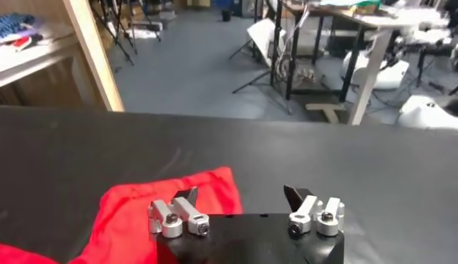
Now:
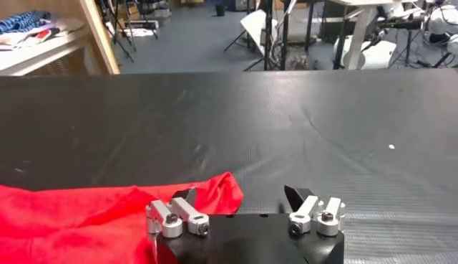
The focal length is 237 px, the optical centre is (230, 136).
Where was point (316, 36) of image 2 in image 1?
[324, 49]
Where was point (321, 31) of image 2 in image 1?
[329, 44]
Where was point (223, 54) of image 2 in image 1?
[228, 61]
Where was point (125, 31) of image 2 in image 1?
[127, 32]
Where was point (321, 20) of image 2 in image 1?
[330, 33]
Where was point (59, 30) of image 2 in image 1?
[41, 37]
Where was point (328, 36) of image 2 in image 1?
[336, 49]
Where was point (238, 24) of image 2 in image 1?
[244, 31]
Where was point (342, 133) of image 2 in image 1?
out of view
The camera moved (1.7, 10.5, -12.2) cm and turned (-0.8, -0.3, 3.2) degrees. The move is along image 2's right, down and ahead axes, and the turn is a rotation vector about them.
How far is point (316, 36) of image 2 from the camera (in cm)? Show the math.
Same point in image 1: (324, 49)
Lens distortion: small
Without the rotation = (324, 49) rotated by (0.8, 0.3, -3.2) degrees = (321, 40)
Parallax in x = 321 - 316 = 5 px, too small to triangulate
Depth ≈ 338.2 cm
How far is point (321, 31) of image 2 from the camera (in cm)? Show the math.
Same point in image 1: (329, 44)
Lens distortion: small
Without the rotation = (329, 44) rotated by (0.8, 0.3, -3.2) degrees = (326, 34)
Parallax in x = 326 - 321 = 5 px, too small to triangulate
Depth ≈ 337.8 cm
